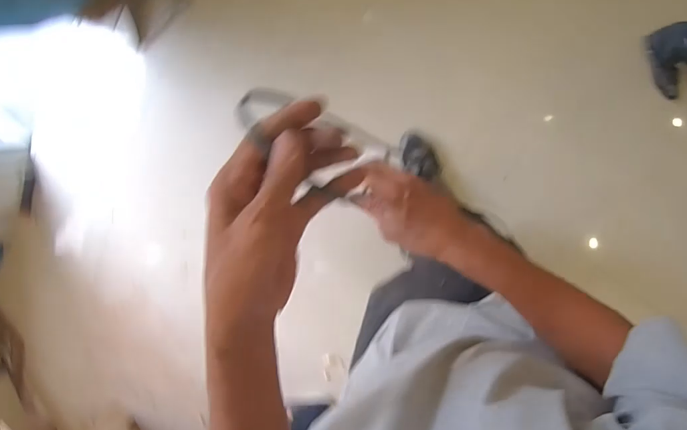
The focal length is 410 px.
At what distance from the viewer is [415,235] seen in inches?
16.79

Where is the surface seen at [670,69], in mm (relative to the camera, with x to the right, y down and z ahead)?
(1164, -587, 1086)

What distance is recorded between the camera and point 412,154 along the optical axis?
1.274 metres

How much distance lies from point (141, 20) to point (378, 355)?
57.71 inches

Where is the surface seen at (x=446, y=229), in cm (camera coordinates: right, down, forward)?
(10.6, 1.4, 41.3)

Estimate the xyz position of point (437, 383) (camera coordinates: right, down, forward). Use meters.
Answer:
(0.085, 0.158, 0.355)

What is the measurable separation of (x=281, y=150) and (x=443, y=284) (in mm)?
425

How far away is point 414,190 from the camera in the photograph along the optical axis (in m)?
0.430

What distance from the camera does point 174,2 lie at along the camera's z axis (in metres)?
1.276

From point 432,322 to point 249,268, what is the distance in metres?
0.343

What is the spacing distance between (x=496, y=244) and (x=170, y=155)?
53.07 inches

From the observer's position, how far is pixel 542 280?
385mm

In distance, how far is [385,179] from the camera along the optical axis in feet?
1.449

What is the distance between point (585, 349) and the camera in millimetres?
364

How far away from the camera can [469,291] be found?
0.587 m

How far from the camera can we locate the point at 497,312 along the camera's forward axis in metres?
0.511
